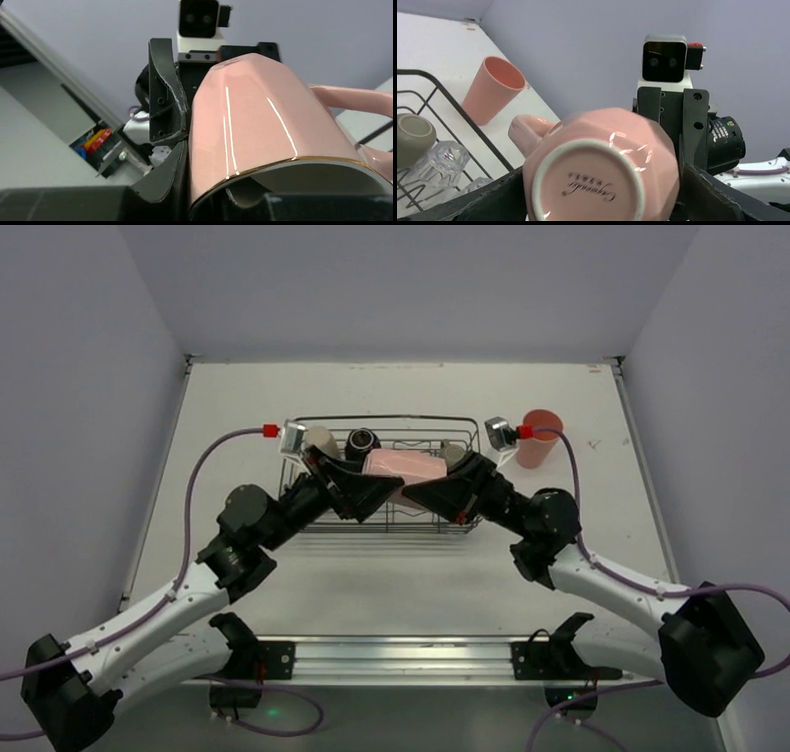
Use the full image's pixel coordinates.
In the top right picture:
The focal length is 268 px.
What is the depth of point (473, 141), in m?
0.52
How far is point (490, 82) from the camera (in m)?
0.48
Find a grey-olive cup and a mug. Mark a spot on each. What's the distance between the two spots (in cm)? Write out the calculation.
Grey-olive cup: at (412, 134), depth ≈ 35.6 cm
Mug: at (602, 186), depth ≈ 12.0 cm
Offset across the image ≈ 27.4 cm
Depth offset = 35.6 - 12.0 = 23.6 cm
Total distance = sqrt(offset across the image^2 + depth offset^2) = sqrt(27.4^2 + 23.6^2) = 36.2 cm
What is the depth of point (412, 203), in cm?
37.2
